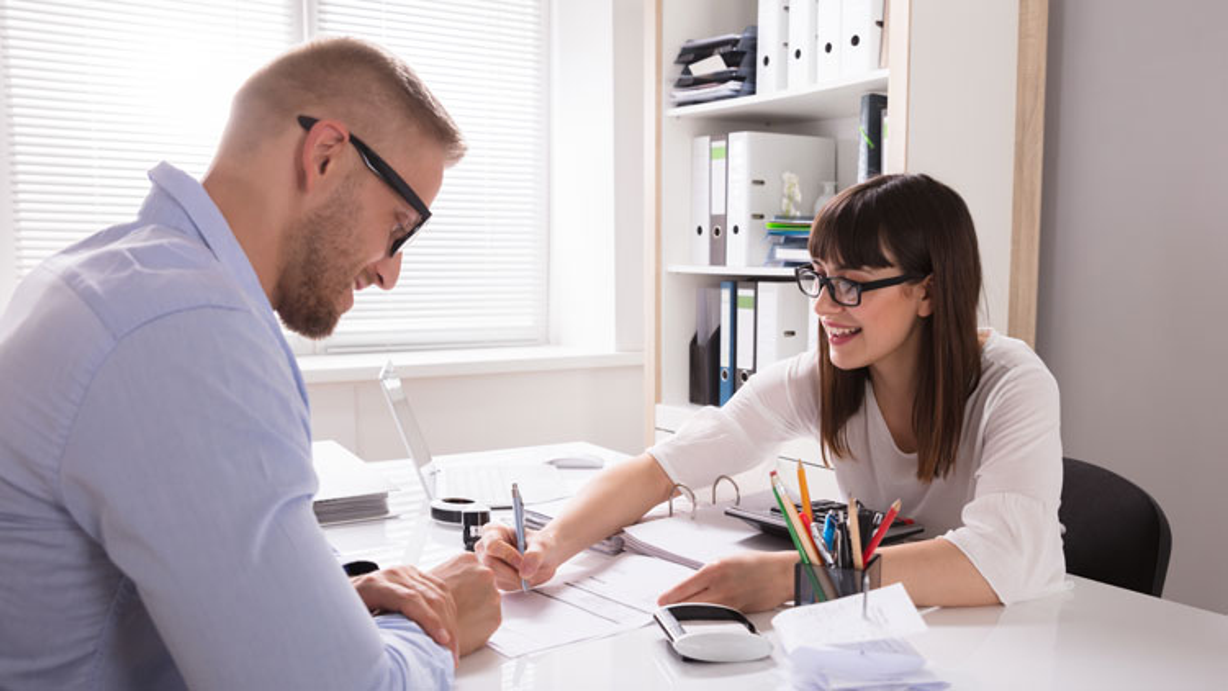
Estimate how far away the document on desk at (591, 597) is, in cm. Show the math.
Edges: (503, 615), (691, 572)
Actual size ≈ 23.7 cm
Size in pixels = √((691 − 503)² + (615 − 572)²) = 193 px
Focal length ≈ 960 px
Distance from the camera = focal length × actual size / size in pixels = 960 × 23.7 / 193 = 117.9 cm
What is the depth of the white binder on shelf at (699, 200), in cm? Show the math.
Edges: (701, 136), (700, 265)
Actual size ≈ 37.7 cm
Size in pixels = √((701 − 700)² + (265 − 136)²) = 129 px
Distance from the camera = focal length × actual size / size in pixels = 960 × 37.7 / 129 = 280.6 cm
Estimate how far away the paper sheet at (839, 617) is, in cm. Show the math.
Edges: (777, 641), (917, 609)
Actual size ≈ 14.0 cm
Size in pixels = √((917 − 777)² + (641 − 609)²) = 144 px
Distance from the camera = focal length × actual size / size in pixels = 960 × 14.0 / 144 = 93.3 cm
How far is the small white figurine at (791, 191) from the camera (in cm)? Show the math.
Edges: (792, 172), (791, 217)
Actual size ≈ 12.5 cm
Size in pixels = √((792 − 791)² + (217 − 172)²) = 45 px
Distance from the camera = focal length × actual size / size in pixels = 960 × 12.5 / 45 = 266.7 cm
